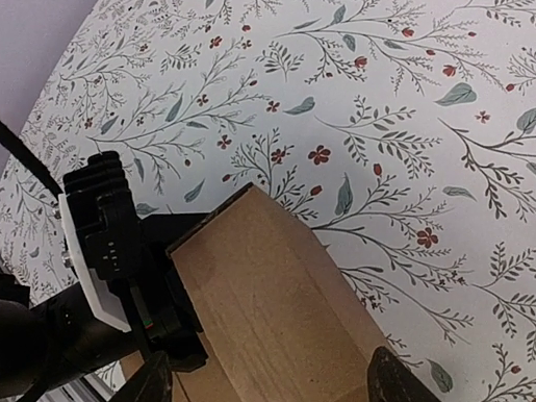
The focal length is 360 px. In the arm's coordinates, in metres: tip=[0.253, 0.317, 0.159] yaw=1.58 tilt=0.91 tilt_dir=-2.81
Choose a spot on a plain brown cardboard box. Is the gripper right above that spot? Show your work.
Plain brown cardboard box: at (289, 337)
Where the gripper would land: (300, 359)
Gap right in the picture: about -0.005 m
Gap up in the picture: about 0.008 m
Picture right, in the arm's axes = (cos(yaw), sin(yaw)) = (cos(1.58), sin(1.58)) = (-0.009, 1.000)
Picture up, in the arm's axes = (-sin(yaw), cos(yaw)) = (-1.000, -0.009)
Move = gap right * picture right + gap up * picture up = -0.005 * (-0.009, 1.000) + 0.008 * (-1.000, -0.009) = (-0.008, -0.005) m
Target = tip + move = (0.253, 0.317) + (-0.008, -0.005) = (0.245, 0.312) m
Distance to move = sqrt((-0.008)^2 + (-0.005)^2) = 0.009 m
Lined up (within 0.02 m)? 0.009 < 0.02, so yes
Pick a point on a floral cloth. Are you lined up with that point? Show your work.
Floral cloth: at (399, 85)
Where the gripper would land: (300, 359)
Gap right in the picture: about 0.062 m
Gap up in the picture: about 0.189 m
Picture right, in the arm's axes = (cos(yaw), sin(yaw)) = (cos(1.58), sin(1.58)) = (-0.009, 1.000)
Picture up, in the arm's axes = (-sin(yaw), cos(yaw)) = (-1.000, -0.009)
Move = gap right * picture right + gap up * picture up = 0.062 * (-0.009, 1.000) + 0.189 * (-1.000, -0.009) = (-0.190, 0.060) m
Target = tip + move = (0.253, 0.317) + (-0.190, 0.060) = (0.063, 0.377) m
Distance to move = sqrt((-0.190)^2 + 0.060^2) = 0.199 m
Lined up (within 0.02 m)? 0.199 >= 0.02, so no
